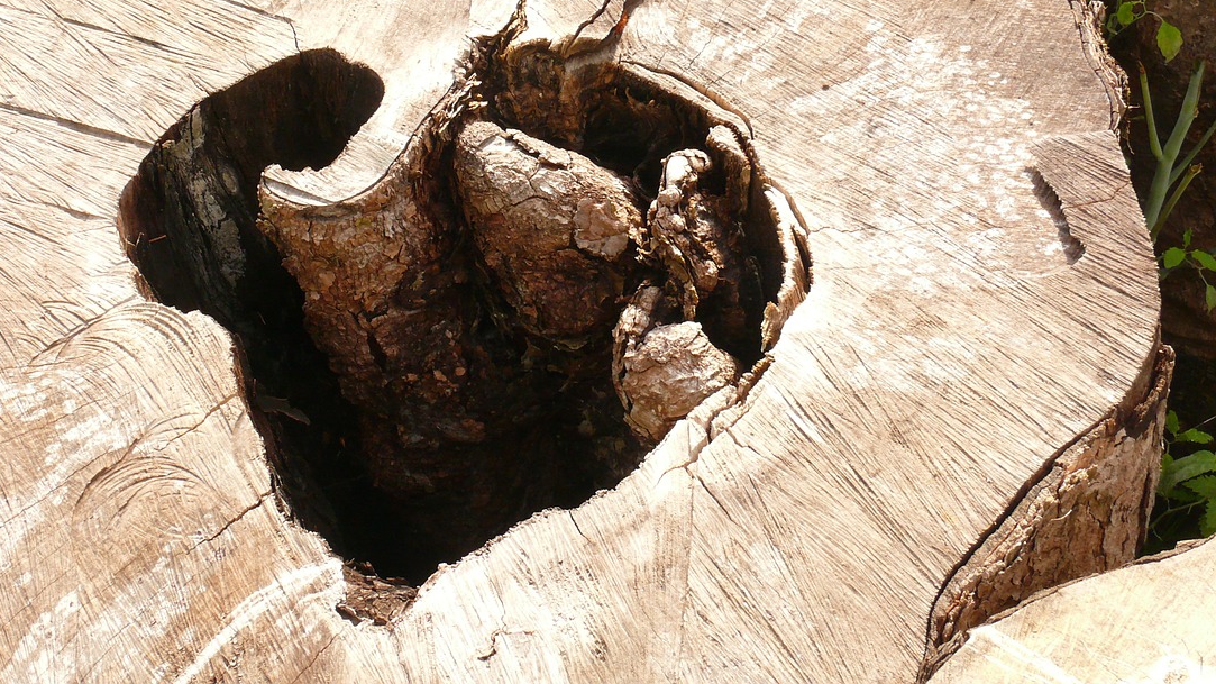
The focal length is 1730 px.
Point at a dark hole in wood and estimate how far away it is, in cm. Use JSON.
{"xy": [521, 372], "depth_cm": 116.4}
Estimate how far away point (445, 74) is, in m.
1.07
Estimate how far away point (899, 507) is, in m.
0.91
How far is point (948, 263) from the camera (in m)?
0.98
